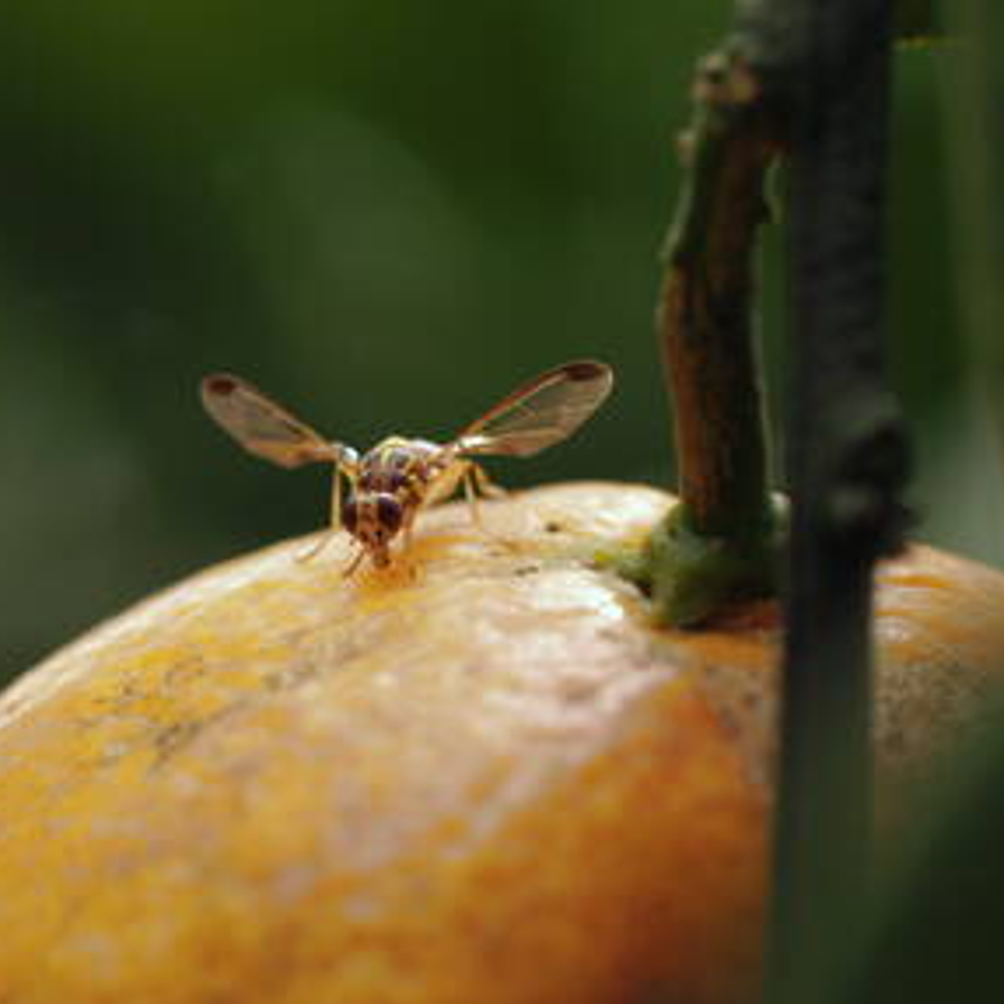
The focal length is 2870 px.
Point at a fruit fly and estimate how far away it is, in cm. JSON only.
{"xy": [404, 460], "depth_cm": 10.9}
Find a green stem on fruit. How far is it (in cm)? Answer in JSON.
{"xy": [715, 351], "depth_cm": 8.8}
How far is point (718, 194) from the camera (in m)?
0.085
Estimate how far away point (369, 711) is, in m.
0.088
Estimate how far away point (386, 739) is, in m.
0.087
